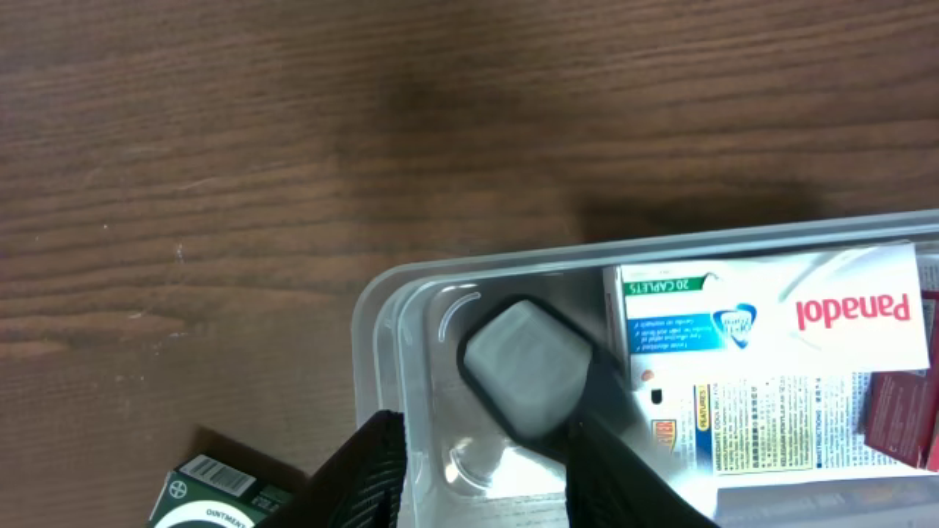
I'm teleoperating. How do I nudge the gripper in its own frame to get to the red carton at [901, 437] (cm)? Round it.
The hand-frame displacement from the fingertips to the red carton at [901, 437] is 18 centimetres to the right, 8 centimetres down and 7 centimetres forward.
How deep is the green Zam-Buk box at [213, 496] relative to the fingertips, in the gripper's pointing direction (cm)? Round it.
It's 7 centimetres.
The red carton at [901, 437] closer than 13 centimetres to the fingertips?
No.
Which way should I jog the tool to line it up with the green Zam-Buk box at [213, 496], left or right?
Left, as far as I can tell.
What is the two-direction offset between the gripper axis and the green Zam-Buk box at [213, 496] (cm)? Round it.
Shift 12 centimetres to the left and 12 centimetres down.
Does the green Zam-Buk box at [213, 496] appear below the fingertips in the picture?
Yes.
